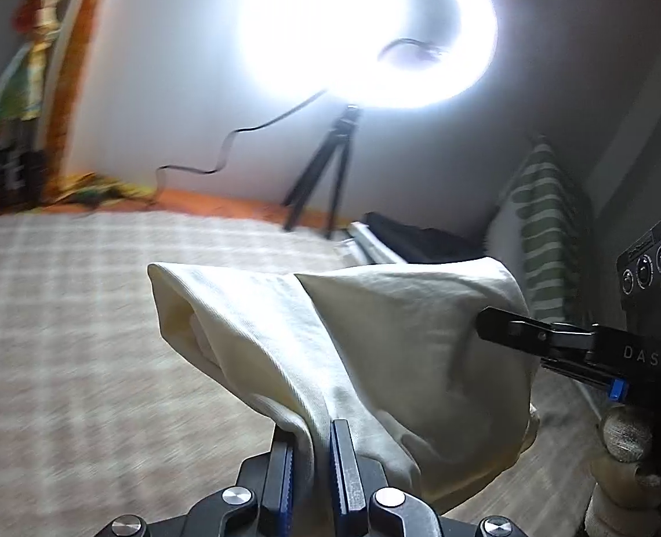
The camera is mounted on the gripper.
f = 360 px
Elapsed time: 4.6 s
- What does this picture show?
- A gripper holds a cream cloth above a pale checked surface, with another gripper at the right and a bright ring light on a tripod behind.
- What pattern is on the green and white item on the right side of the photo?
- Stripes
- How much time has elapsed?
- 4.6 s
- What distance separates the surface at (x=429, y=425) from the camera?
- About 15.3 centimetres.
- Could you estimate how far the surface at (x=224, y=208) is from the camera?
- About 49.5 centimetres.
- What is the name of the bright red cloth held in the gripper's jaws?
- The cloth is cream, not red
